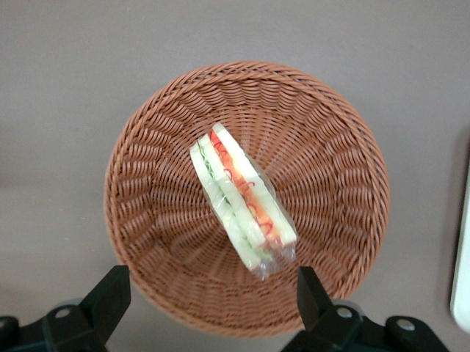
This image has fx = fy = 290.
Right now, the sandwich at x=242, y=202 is eighty-six millimetres from the gripper tips.
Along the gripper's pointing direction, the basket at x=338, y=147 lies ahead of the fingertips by one hundred fifty-two millimetres.
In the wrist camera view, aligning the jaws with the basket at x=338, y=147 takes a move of one hundred twenty-one millimetres to the right and sixty-three millimetres up.
